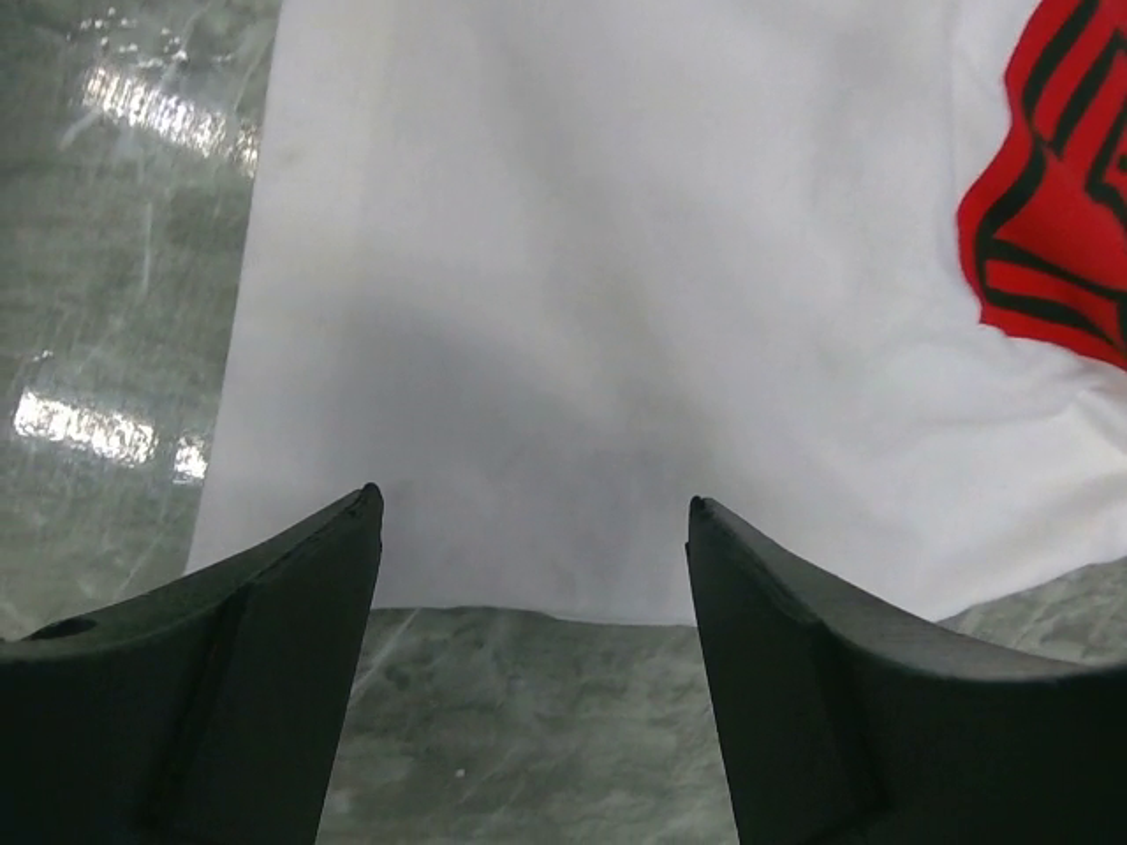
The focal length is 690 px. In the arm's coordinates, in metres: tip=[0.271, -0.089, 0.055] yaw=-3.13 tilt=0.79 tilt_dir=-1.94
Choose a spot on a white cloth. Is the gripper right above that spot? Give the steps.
White cloth: pixel (596, 263)
Spot straight below the gripper: (483, 464)
Gap right in the picture ≈ 0.032 m
Gap up in the picture ≈ 0.056 m
Picture right, in the arm's axes = (cos(yaw), sin(yaw)) = (cos(-3.13), sin(-3.13)) = (-1.000, -0.012)
Picture up, in the arm's axes = (-sin(yaw), cos(yaw)) = (0.012, -1.000)
Move = gap right * picture right + gap up * picture up = 0.032 * (-1.000, -0.012) + 0.056 * (0.012, -1.000) = (-0.031, -0.056) m
Target = tip + move = (0.271, -0.089) + (-0.031, -0.056) = (0.240, -0.145) m
Length of the move = sqrt((-0.031)^2 + (-0.056)^2) = 0.064 m
Lined up (within 0.02 m)? 0.064 >= 0.02, so no
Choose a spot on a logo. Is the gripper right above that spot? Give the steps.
Logo: pixel (1043, 219)
Spot straight below the gripper: (483, 464)
Gap right in the picture ≈ 0.189 m
Gap up in the picture ≈ 0.075 m
Picture right, in the arm's axes = (cos(yaw), sin(yaw)) = (cos(-3.13), sin(-3.13)) = (-1.000, -0.012)
Picture up, in the arm's axes = (-sin(yaw), cos(yaw)) = (0.012, -1.000)
Move = gap right * picture right + gap up * picture up = 0.189 * (-1.000, -0.012) + 0.075 * (0.012, -1.000) = (-0.188, -0.077) m
Target = tip + move = (0.271, -0.089) + (-0.188, -0.077) = (0.083, -0.166) m
Length of the move = sqrt((-0.188)^2 + (-0.077)^2) = 0.203 m
Lined up (within 0.02 m)? 0.203 >= 0.02, so no
